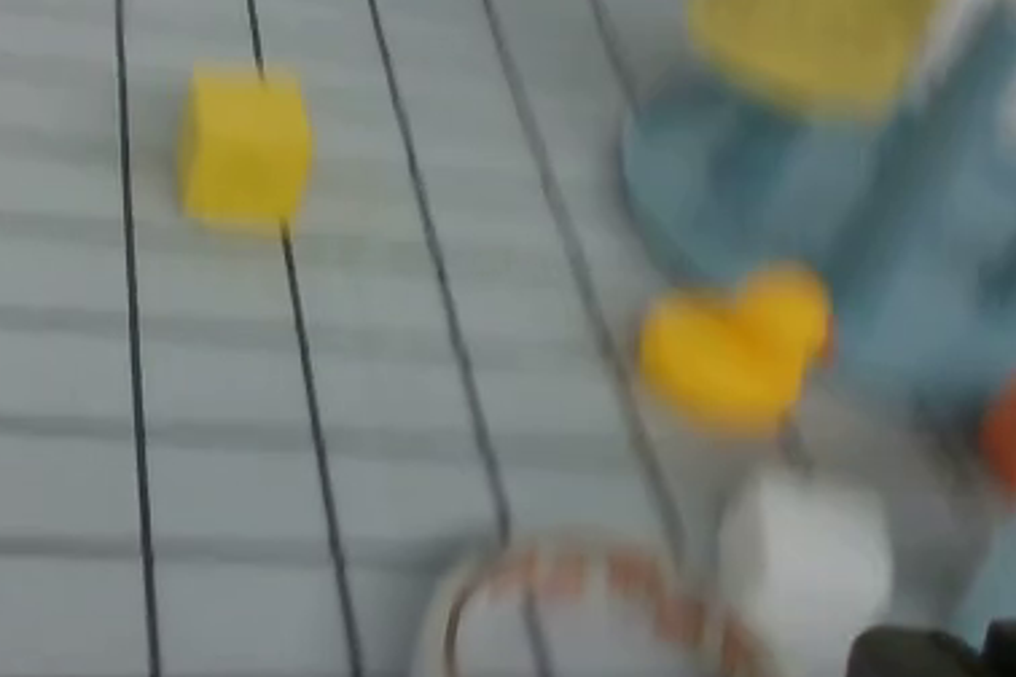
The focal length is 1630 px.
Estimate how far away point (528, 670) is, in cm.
40.2
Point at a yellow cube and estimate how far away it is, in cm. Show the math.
Position in the image: (245, 151)
Edges: (238, 226), (252, 70)
Apparent span = √((252 - 238)² + (226 - 70)²) = 157 px
Physical span ≈ 5.0 cm
Distance from the camera = focal length × physical span / apparent span = 1630 × 5.0 / 157 = 51.9 cm
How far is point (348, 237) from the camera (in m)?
0.513
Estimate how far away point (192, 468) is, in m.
0.427
